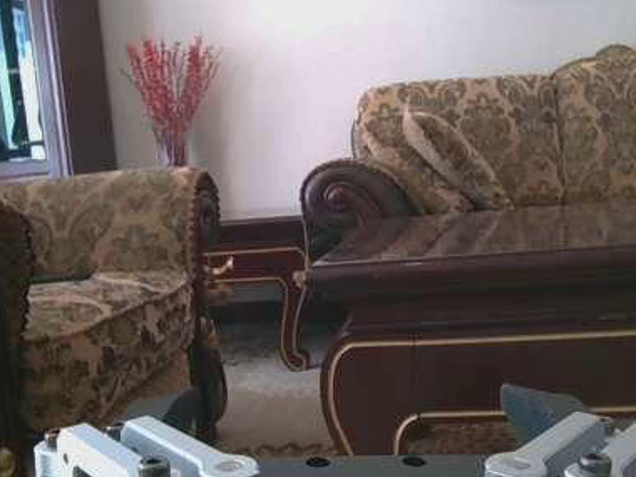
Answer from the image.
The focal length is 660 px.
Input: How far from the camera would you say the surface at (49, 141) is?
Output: Approx. 262.4 centimetres.
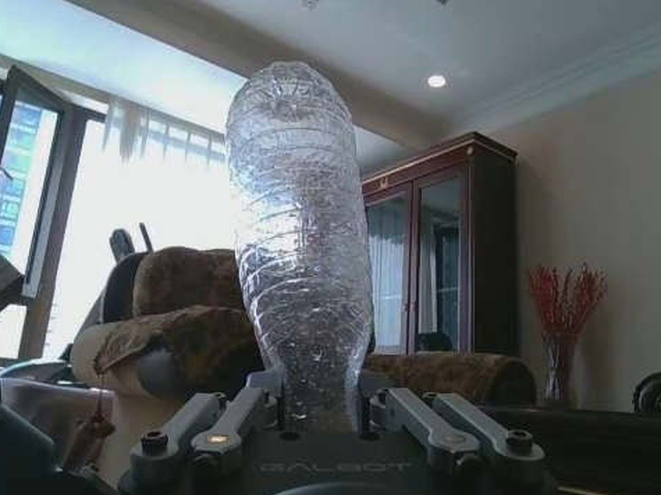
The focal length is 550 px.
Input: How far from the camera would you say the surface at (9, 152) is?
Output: Approx. 336.3 centimetres.
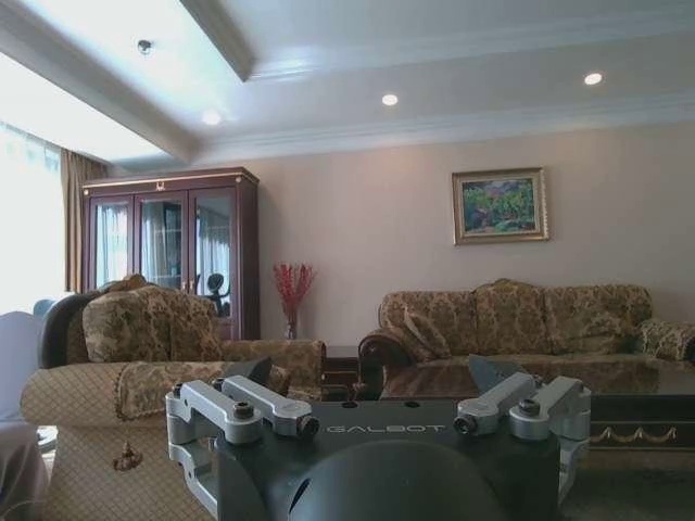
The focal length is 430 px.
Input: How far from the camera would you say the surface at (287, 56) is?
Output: Approx. 295.1 centimetres.
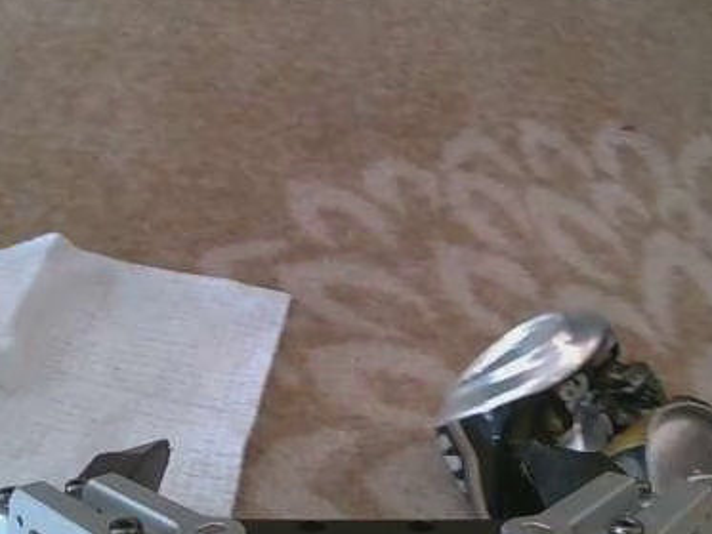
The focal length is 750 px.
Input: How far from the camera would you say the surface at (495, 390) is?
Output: Approx. 23.3 centimetres.
